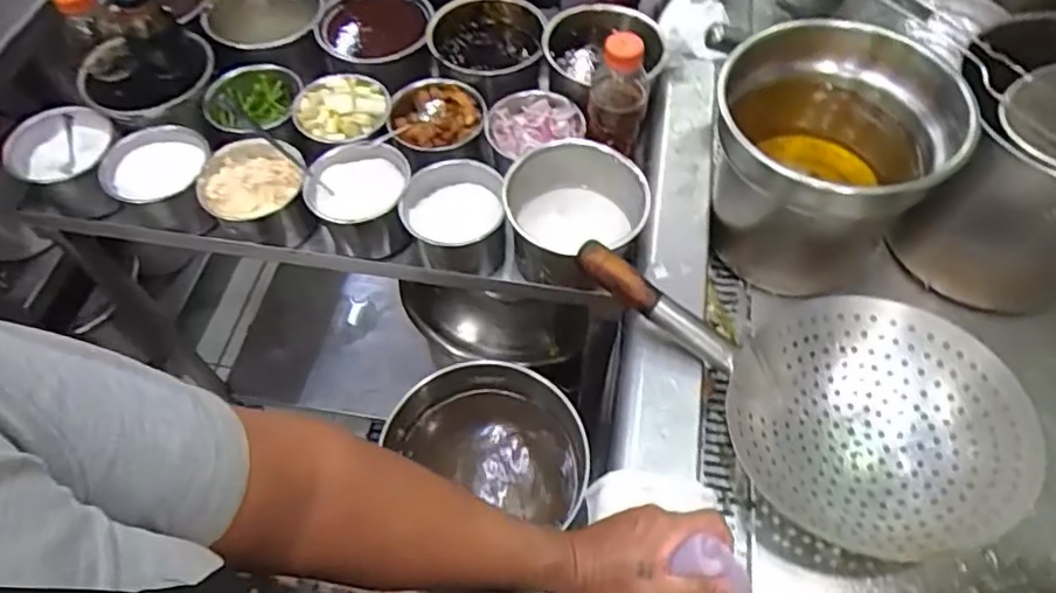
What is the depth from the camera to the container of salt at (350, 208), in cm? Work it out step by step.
Edges: (356, 142), (356, 258)
True size across the view ≈ 14.0 cm
Size in the image = 258 − 142 = 116 px
Focal length ≈ 670 px
Distance = focal length × true size / size in the image = 670 × 14.0 / 116 = 80.9 cm
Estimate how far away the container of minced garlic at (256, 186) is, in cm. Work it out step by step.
Edges: (195, 185), (303, 185)
True size across the view ≈ 13.1 cm
Size in the image = 303 − 195 = 108 px
Distance = focal length × true size / size in the image = 670 × 13.1 / 108 = 81.3 cm
